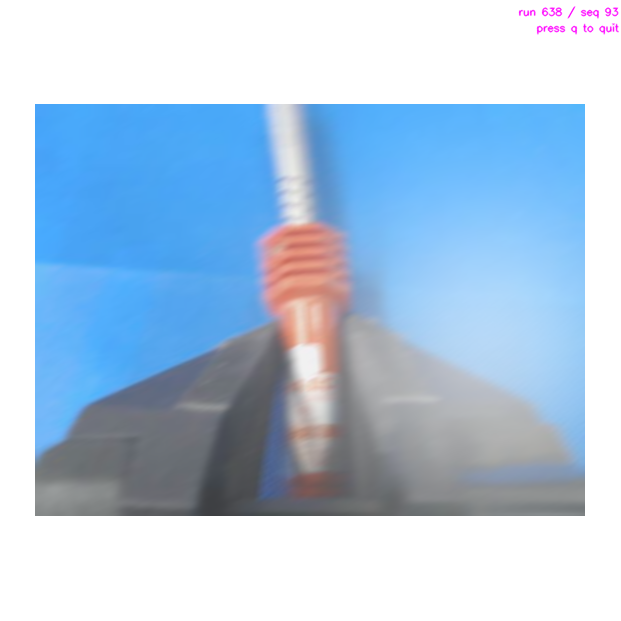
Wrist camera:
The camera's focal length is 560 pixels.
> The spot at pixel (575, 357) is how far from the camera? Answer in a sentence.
The camera is 0.132 meters from the spot at pixel (575, 357).
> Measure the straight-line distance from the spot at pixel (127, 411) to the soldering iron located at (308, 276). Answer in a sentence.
I get 0.076 meters.
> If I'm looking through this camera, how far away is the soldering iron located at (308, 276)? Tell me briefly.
Maybe 0.147 meters.
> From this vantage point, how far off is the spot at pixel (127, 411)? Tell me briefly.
Maybe 0.079 meters.
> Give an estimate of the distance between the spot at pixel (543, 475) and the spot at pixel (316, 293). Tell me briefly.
Roughly 0.088 meters in a straight line.
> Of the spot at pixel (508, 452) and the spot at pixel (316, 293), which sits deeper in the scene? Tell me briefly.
The spot at pixel (316, 293), I'd say.
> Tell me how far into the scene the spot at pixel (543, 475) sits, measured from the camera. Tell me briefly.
Somewhere near 0.066 meters.
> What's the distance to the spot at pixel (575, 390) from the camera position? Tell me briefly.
About 0.128 meters.
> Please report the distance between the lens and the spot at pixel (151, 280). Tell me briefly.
0.155 meters from the camera.
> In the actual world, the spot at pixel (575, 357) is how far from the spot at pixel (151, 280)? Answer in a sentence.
My estimate is 0.111 meters.
